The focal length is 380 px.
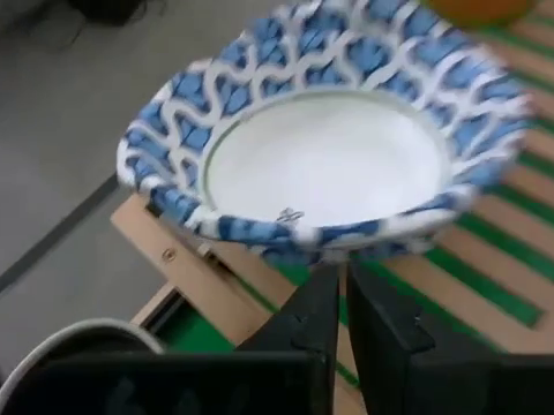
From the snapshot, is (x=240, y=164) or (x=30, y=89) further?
(x=30, y=89)

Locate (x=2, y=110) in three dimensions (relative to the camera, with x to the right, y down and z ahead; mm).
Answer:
(-1367, -488, 1980)

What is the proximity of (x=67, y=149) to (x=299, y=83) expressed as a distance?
1842 millimetres

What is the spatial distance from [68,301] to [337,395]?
4.829 feet

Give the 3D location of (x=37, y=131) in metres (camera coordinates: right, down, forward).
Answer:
(-1.122, -0.355, 1.848)

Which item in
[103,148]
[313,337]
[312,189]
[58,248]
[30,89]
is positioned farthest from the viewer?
[30,89]

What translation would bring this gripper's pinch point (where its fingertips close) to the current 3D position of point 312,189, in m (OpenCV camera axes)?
(-0.005, -0.027, 0.043)

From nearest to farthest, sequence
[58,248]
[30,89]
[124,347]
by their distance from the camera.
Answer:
1. [124,347]
2. [58,248]
3. [30,89]

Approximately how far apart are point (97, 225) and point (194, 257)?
1.45 meters

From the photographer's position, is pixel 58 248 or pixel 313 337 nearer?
pixel 313 337

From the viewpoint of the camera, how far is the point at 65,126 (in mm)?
1824

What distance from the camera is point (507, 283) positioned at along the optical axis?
0.585 ft

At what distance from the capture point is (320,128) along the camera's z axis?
0.17 m

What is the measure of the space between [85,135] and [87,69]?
43.7cm

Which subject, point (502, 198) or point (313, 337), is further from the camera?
point (502, 198)

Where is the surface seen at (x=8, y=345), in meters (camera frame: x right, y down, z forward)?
(-0.943, 0.487, 1.385)

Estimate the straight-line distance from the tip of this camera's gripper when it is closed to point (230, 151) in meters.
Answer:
0.09

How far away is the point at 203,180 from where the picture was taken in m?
0.16

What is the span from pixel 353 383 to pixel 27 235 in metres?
1.75

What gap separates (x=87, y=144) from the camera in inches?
68.29

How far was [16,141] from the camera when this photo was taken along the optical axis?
6.080ft

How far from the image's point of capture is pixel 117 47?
2.00 m

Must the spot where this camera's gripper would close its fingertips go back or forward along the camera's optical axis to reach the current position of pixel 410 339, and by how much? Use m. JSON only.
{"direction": "back", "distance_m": 0.048}

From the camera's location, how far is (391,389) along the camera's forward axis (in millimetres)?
63

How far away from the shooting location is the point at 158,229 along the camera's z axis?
0.24m

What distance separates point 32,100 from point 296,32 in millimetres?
2207

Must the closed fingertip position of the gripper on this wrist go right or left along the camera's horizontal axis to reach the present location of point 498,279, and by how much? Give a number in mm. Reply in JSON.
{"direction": "right", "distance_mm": 93}
